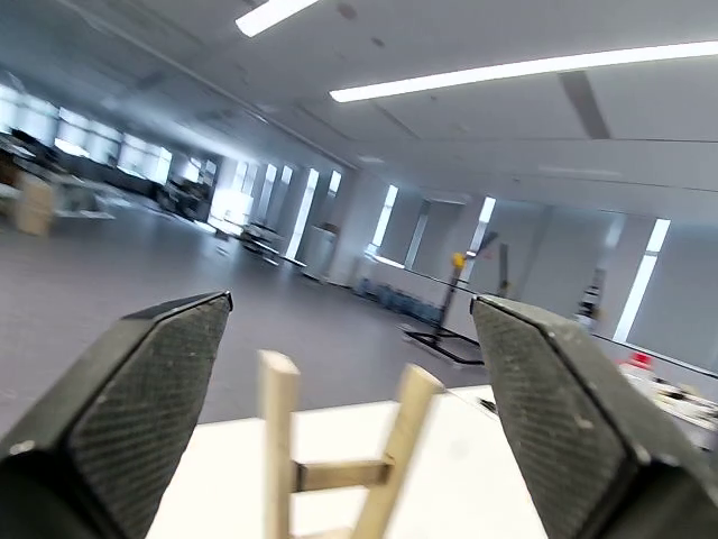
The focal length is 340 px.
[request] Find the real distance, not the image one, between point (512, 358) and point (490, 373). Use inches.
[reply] 0.5 inches.
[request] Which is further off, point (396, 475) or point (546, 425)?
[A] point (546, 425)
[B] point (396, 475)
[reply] [B]
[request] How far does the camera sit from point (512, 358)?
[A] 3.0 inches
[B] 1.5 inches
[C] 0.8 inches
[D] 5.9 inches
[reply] [A]
